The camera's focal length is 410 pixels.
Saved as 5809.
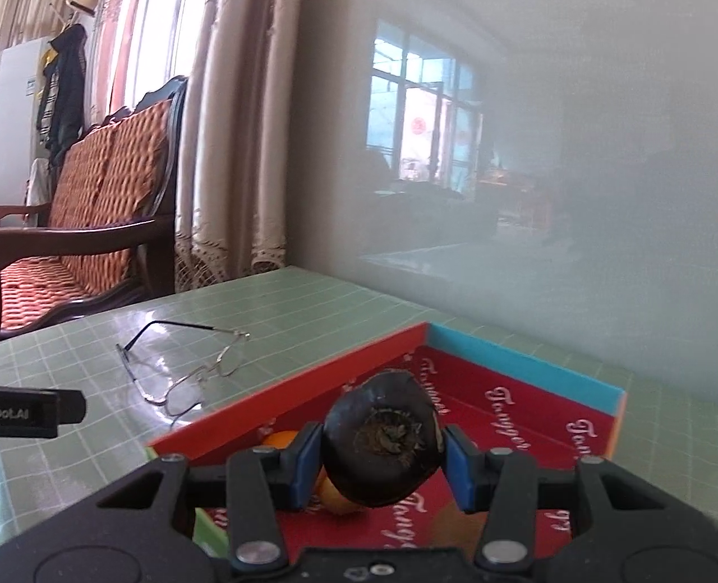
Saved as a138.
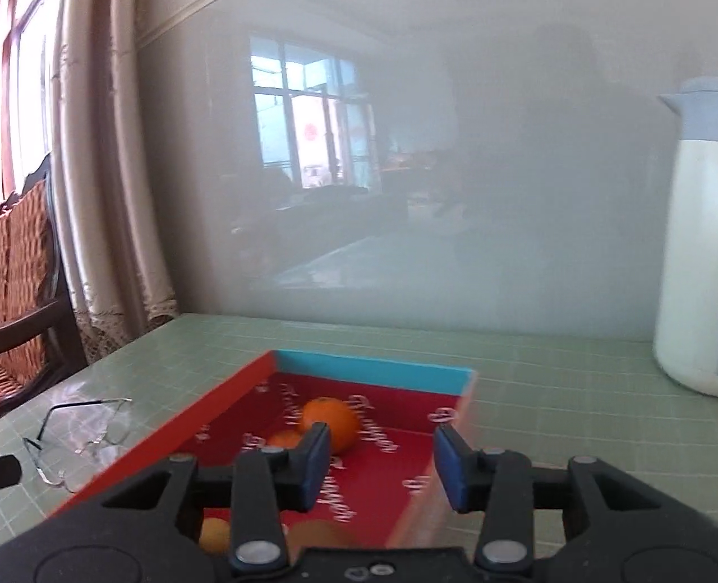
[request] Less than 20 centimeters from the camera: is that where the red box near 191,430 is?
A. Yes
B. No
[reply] B.
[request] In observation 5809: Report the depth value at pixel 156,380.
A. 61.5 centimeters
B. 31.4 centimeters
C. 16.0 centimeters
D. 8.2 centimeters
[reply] B.
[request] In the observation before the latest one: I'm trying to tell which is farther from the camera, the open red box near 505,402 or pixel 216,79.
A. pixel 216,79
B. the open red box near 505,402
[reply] A.
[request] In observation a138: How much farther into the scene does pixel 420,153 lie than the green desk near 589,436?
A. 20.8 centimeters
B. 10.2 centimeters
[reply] A.
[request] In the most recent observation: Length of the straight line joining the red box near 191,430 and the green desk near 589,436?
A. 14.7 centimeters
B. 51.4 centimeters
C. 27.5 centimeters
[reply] C.
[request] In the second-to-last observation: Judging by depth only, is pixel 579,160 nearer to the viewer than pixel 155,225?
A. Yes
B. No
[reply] A.
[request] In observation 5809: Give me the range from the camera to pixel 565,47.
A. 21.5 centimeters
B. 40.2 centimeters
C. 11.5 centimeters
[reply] B.
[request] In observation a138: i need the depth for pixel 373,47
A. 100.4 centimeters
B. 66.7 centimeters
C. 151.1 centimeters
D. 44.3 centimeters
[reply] D.
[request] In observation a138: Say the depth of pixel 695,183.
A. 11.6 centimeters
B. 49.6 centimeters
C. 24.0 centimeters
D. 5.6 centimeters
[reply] C.
